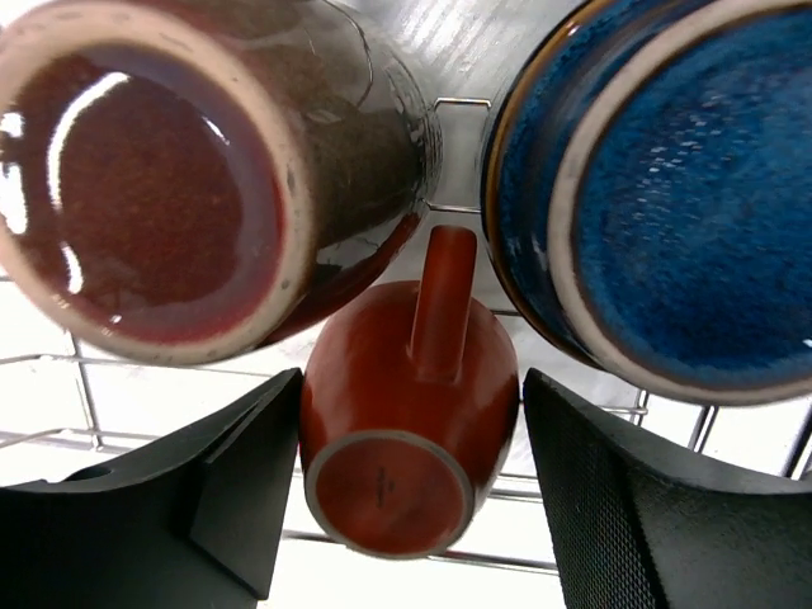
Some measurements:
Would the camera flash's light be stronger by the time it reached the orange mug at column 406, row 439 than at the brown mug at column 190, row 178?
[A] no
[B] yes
[A]
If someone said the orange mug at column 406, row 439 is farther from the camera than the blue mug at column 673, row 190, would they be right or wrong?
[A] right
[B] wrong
[A]
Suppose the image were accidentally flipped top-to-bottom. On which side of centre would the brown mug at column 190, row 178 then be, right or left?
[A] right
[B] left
[B]
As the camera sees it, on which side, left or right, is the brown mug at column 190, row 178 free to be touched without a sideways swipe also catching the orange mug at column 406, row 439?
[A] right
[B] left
[B]
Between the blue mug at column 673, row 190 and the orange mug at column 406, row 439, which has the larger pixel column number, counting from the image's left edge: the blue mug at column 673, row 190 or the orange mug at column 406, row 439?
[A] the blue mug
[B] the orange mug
[A]
